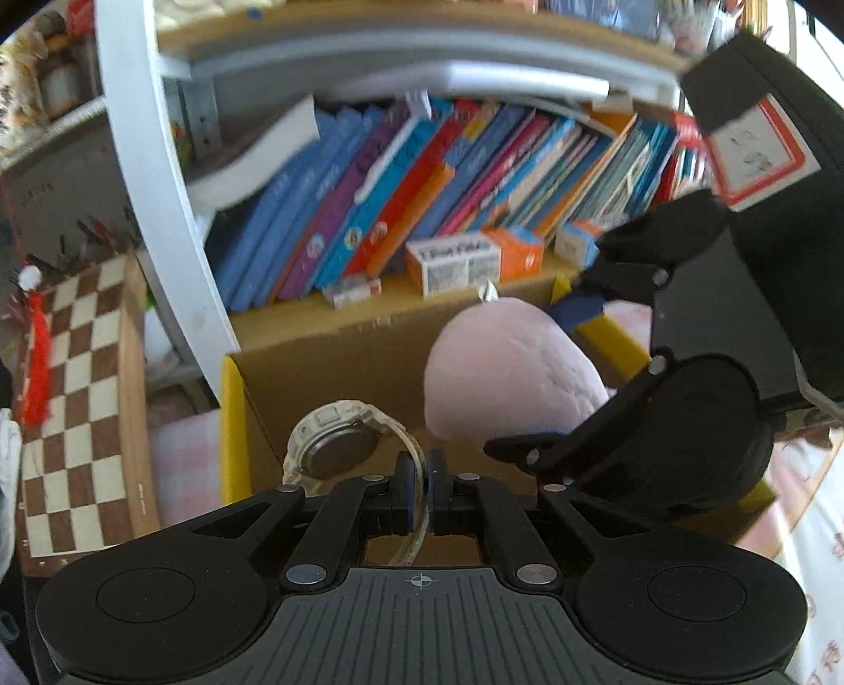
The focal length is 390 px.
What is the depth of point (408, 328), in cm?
25.3
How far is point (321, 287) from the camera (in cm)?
39.7
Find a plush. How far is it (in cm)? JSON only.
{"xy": [502, 372], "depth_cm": 17.0}
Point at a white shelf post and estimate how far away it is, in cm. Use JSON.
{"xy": [177, 260], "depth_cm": 24.8}
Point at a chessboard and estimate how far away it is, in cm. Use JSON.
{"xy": [109, 496], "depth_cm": 19.4}
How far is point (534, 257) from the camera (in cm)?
41.0
